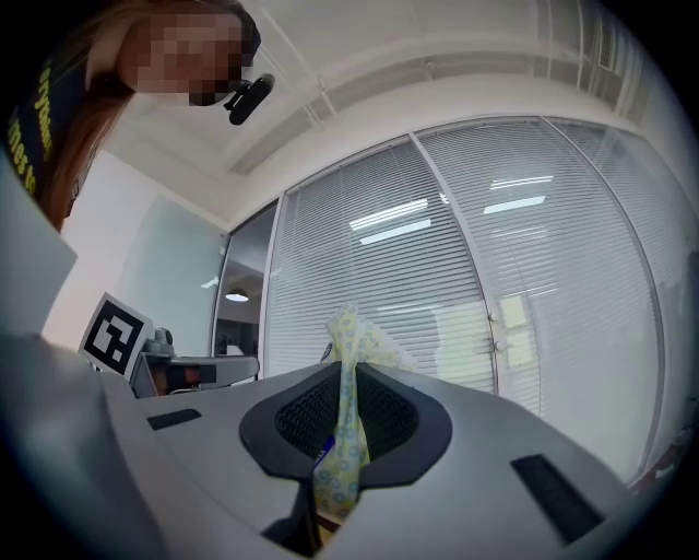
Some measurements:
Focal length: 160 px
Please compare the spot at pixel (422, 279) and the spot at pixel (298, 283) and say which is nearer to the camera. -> the spot at pixel (422, 279)
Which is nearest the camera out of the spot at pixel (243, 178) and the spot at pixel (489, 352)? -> the spot at pixel (489, 352)
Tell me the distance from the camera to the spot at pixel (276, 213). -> 121.7 centimeters
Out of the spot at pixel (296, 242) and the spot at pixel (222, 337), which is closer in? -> the spot at pixel (296, 242)
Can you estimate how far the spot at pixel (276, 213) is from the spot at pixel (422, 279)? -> 118.3 centimeters
